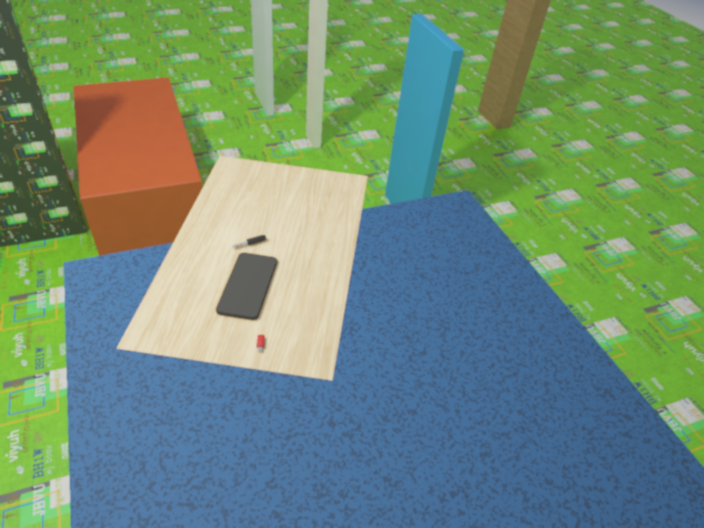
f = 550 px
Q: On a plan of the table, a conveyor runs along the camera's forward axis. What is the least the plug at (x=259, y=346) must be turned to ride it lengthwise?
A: 6°
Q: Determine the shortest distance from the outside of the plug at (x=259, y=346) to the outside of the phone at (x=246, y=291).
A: 3.5 centimeters
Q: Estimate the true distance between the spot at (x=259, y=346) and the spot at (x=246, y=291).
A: 11.9 centimeters
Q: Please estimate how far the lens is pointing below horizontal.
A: 44°
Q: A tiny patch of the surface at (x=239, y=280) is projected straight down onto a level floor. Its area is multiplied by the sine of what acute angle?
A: 90°
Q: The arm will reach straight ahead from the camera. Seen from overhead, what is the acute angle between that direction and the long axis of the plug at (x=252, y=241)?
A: 56°
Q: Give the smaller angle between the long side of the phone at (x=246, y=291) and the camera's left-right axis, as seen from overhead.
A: 82°
